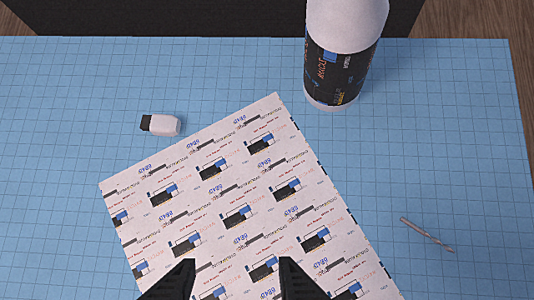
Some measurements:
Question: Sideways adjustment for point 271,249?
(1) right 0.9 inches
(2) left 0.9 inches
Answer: (1) right 0.9 inches

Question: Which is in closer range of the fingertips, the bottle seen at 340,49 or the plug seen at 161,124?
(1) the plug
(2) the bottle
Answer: (2) the bottle

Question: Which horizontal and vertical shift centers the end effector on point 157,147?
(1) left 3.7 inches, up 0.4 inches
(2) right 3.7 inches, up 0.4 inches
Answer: (1) left 3.7 inches, up 0.4 inches

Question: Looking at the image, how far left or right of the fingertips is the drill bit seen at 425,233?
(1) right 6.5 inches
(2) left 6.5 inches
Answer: (1) right 6.5 inches

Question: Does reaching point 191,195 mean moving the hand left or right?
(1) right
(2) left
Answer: (2) left

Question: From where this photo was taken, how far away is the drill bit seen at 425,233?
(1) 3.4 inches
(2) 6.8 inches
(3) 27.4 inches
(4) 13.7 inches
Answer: (4) 13.7 inches

